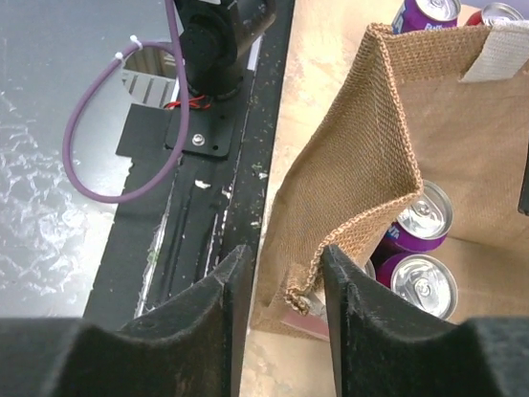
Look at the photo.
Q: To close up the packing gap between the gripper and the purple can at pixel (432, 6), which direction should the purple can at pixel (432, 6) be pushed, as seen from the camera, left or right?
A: left
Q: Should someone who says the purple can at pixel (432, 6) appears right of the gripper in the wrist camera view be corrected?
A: no
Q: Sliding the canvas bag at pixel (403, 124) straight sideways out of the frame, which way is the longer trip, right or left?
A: left
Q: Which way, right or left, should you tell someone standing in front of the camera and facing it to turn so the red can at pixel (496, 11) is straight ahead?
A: left
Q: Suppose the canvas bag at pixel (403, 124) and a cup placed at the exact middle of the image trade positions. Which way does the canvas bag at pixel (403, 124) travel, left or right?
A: left
